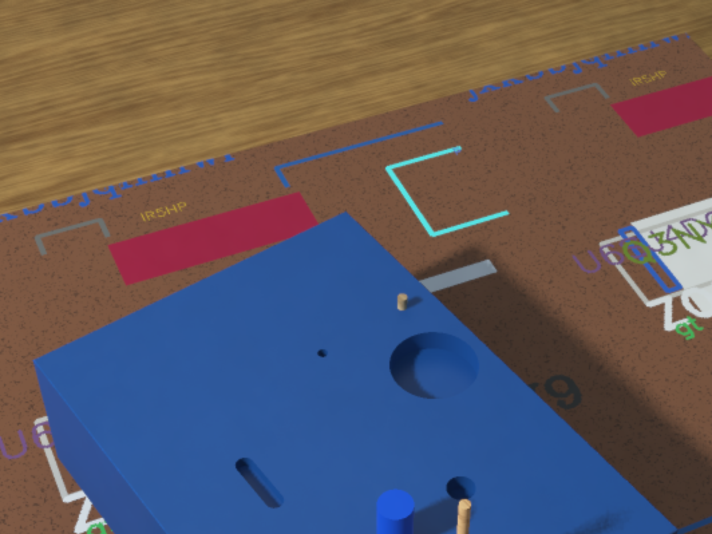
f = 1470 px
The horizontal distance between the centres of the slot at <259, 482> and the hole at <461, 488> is 7 centimetres.
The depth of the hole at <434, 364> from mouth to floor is 1 centimetre.
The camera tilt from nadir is 46°.
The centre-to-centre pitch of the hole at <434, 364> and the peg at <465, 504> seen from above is 11 centimetres.
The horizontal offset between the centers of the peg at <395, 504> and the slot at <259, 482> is 6 centimetres.
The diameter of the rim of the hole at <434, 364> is 4 centimetres.
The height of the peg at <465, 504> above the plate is 5 centimetres.
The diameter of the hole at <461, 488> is 1 centimetre.
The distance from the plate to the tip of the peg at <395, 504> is 2 centimetres.
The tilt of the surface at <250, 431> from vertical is 90°.
